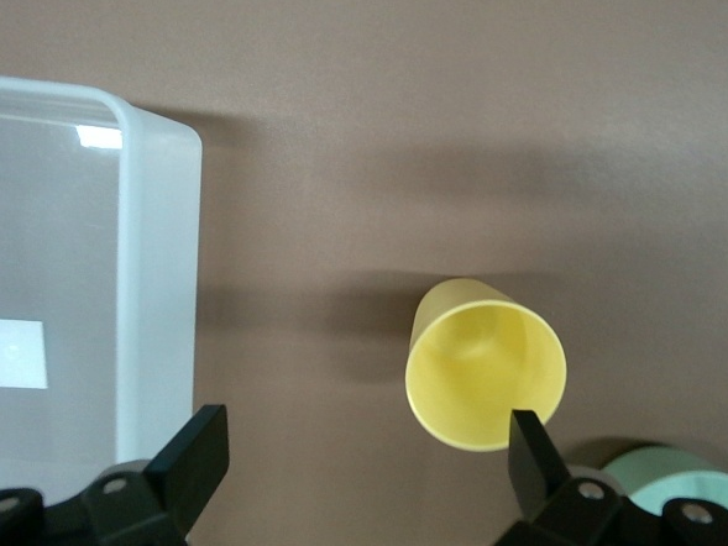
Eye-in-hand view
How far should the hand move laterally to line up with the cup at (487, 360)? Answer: right by 66 mm
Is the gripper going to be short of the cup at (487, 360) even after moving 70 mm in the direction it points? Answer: yes
